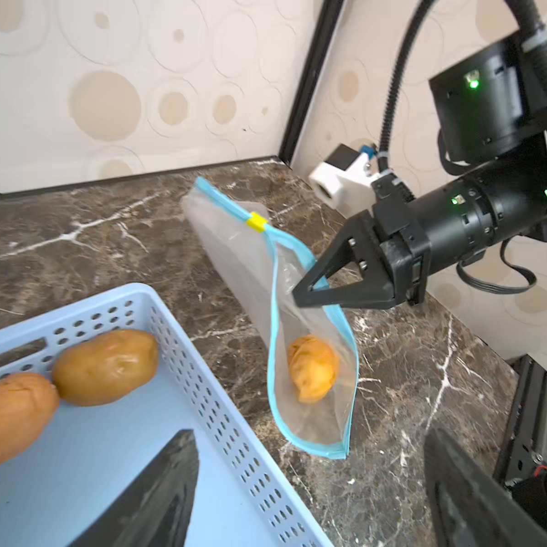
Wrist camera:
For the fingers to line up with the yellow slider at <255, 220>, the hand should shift 4 centimetres to the left.
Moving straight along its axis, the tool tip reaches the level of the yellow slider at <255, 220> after 18 centimetres.
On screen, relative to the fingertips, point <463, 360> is higher.
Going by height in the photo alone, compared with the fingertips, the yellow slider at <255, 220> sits higher.
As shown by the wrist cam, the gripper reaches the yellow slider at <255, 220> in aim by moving up.
